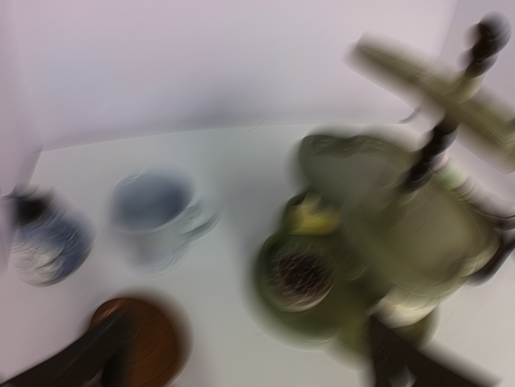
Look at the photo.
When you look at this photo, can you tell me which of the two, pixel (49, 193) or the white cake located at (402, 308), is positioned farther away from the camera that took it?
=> pixel (49, 193)
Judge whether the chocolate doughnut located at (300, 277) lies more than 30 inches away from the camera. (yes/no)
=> No.
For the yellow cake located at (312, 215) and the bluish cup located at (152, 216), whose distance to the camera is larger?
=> yellow cake
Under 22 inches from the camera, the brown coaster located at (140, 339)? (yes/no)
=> Yes.
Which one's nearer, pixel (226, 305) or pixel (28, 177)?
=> pixel (226, 305)
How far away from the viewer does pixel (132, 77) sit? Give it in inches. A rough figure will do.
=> 18
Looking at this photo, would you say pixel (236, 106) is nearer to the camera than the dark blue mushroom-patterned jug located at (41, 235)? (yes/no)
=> No.
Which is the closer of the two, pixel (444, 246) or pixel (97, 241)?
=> pixel (444, 246)
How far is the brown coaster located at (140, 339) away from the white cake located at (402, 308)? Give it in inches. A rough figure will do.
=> 11
